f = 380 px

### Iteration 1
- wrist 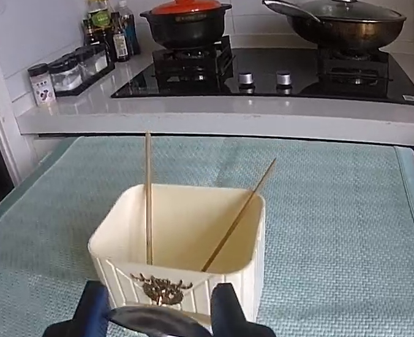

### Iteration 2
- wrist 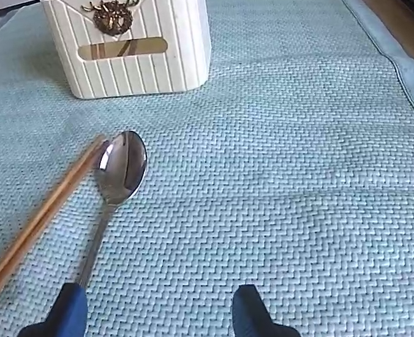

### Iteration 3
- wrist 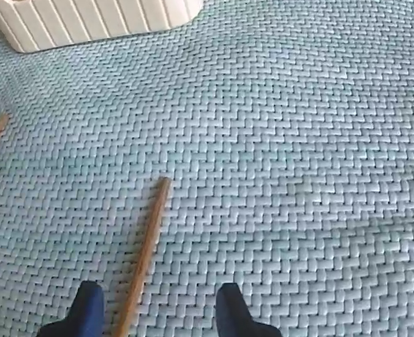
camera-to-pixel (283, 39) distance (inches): 9.1
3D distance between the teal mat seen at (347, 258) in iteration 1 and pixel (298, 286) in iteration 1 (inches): 3.3
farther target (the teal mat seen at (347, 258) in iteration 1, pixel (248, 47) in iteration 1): pixel (248, 47) in iteration 1
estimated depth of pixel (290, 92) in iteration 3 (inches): 8.2
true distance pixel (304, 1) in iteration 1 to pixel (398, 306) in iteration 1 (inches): 40.2
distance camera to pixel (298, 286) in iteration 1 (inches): 17.5
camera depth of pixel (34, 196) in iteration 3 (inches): 7.6
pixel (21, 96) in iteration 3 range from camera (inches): 9.3
